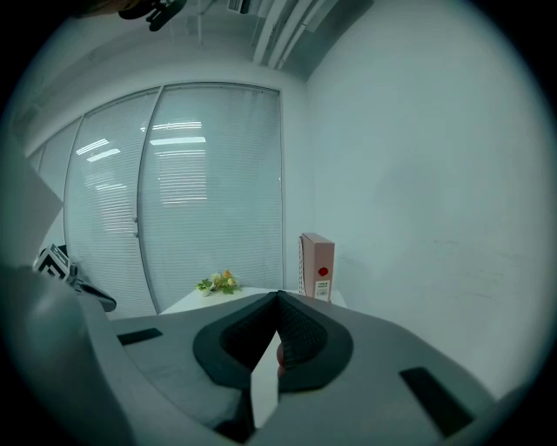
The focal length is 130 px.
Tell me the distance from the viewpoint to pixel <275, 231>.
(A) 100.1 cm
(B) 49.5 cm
(A)
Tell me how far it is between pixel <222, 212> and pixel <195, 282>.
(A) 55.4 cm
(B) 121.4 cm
(A)
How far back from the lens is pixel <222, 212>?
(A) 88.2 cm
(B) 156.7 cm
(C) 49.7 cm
(A)
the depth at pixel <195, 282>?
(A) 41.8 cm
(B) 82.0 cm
(B)
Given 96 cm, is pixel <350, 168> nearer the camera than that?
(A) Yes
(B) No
(A)
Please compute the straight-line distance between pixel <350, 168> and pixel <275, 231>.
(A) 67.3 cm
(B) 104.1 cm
(A)
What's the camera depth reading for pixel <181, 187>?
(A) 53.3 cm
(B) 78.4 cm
(B)
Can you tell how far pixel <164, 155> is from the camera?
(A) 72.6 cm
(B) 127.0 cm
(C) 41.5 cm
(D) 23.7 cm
(A)
